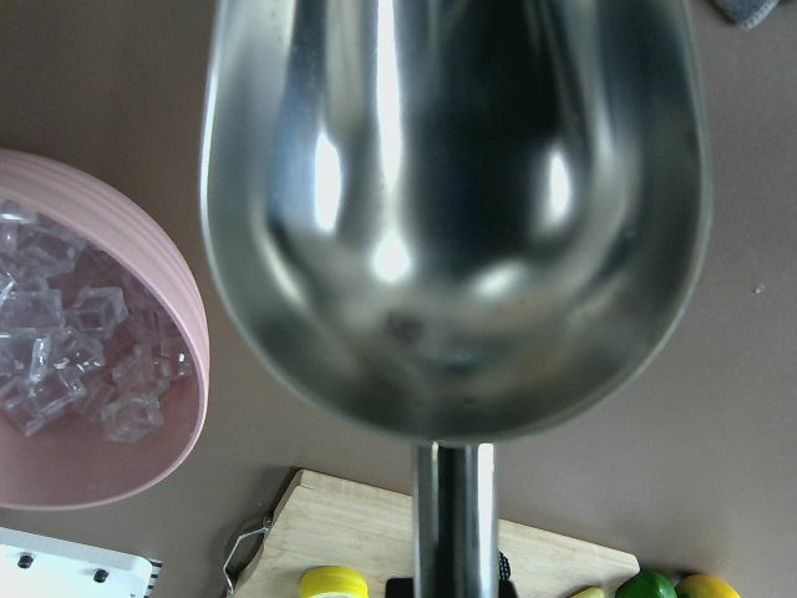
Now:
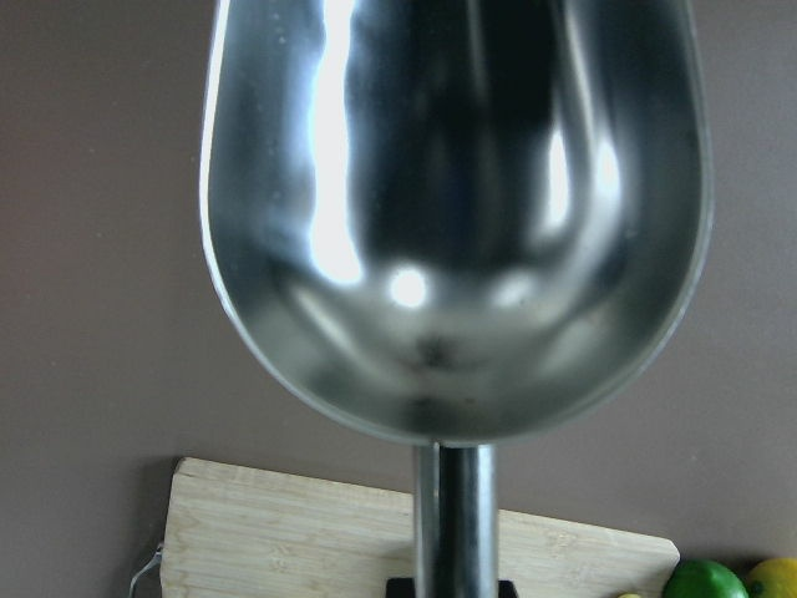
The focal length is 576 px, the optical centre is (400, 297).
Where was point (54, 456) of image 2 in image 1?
[197, 454]
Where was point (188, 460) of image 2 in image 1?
[305, 472]
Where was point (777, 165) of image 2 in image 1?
out of view
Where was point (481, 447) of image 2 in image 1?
on the gripper
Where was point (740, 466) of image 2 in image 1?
[701, 521]
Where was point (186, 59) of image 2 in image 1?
hidden
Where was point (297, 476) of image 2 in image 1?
[383, 491]
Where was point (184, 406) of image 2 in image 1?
[310, 437]
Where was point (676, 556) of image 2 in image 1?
[637, 570]
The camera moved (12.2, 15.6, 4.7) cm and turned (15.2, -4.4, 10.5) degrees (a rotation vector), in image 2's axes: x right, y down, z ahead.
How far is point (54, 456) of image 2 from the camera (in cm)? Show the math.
Same point in image 1: (197, 454)
Lens distortion: small
Corrected for the turn = (197, 454) rotated by (-15.2, 4.4, -10.5) degrees = (273, 665)
Parallax in x = 273 − 54 = 219 px
Pixels from centre = 273 − 400 = -127 px
Depth = (focal length × move right − pixels from centre × move ahead) / parallax = (576 × 12.2 − (-127) × 4.7) / 219 = (7027.2 − (-596.9)) / 219 = 7624.1 / 219 = 34.8 cm
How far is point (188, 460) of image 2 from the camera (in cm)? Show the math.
Same point in image 1: (305, 472)
Lens distortion: small
Corrected for the turn = (305, 472) rotated by (-15.2, 4.4, -10.5) degrees = (393, 668)
Parallax in y = 668 − 460 = 208 px
Pixels from centre = 668 − 297 = 371 px
Depth = (focal length × move down − pixels from centre × move ahead) / parallax = (576 × 15.6 − 371 × 4.7) / 208 = (8985.6 − 1743.7) / 208 = 7241.9 / 208 = 34.8 cm
